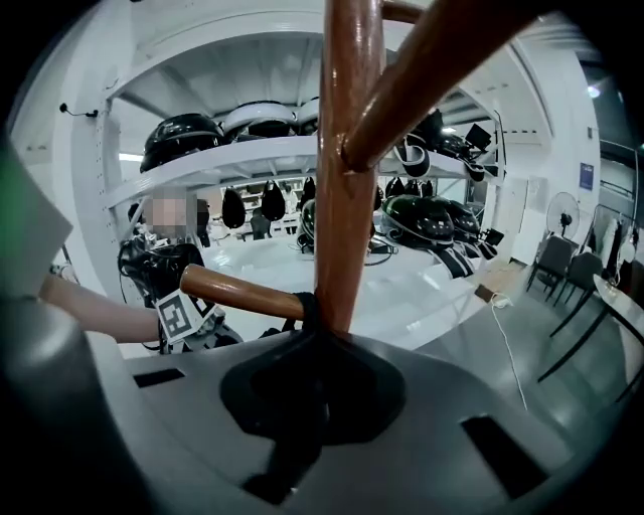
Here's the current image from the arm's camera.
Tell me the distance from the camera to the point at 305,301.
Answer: 11.7 cm
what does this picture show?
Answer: a fisheye view of a brown wooden stand with pegs on a grey surface, with white shelves of shiny black gear behind it.
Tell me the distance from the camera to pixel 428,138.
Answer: 40.7 cm
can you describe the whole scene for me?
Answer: a brown wooden post with angled pegs stands close to the camera on a grey surface. behind it are white metal shelves holding glossy black gear, and someone with a blurred-out face is at the left. over on the right there are dark chairs, a fan, a table and some clothes hanging up.
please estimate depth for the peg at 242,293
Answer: 10.0 cm
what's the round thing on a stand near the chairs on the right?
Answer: a fan
